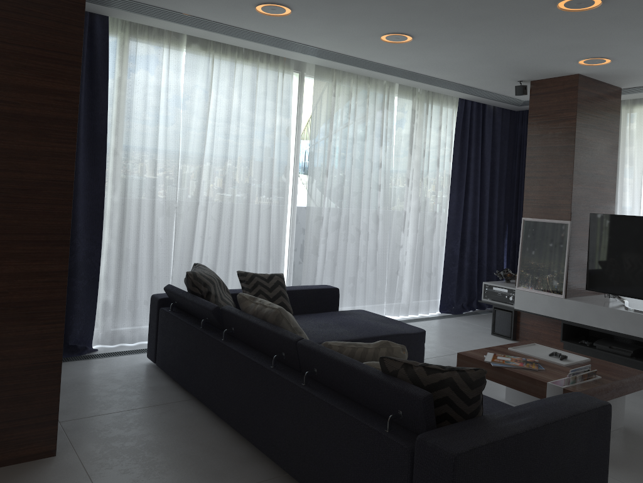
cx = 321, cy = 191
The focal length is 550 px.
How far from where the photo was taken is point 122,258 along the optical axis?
4.40 m

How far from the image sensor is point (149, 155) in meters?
4.54

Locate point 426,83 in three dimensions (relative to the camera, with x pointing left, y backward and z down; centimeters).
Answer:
(-111, -584, -114)

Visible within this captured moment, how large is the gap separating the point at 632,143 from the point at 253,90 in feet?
13.8

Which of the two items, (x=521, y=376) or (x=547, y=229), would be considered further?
(x=547, y=229)

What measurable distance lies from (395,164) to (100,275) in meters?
3.20

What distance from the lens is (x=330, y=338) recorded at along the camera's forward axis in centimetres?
385

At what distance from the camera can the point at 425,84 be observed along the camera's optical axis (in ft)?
19.5

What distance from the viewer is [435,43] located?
438cm

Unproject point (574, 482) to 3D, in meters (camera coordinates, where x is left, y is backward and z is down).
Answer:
(-0.99, -2.17, 1.14)

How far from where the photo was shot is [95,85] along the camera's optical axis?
4206mm

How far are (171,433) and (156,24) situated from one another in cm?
298

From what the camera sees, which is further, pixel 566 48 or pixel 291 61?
pixel 291 61

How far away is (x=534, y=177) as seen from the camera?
5.38 meters

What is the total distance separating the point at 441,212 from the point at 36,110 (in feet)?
16.1

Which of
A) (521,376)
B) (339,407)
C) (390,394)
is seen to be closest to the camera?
(390,394)

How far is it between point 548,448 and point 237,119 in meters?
3.69

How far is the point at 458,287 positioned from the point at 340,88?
289 cm

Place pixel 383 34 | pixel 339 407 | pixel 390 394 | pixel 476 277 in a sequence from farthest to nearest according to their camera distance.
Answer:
pixel 476 277 > pixel 383 34 > pixel 339 407 > pixel 390 394

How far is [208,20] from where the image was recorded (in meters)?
4.14

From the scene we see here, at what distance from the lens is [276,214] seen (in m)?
5.25

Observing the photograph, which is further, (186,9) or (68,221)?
(186,9)

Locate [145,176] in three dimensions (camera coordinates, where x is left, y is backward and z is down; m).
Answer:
(1.44, -4.55, -0.13)
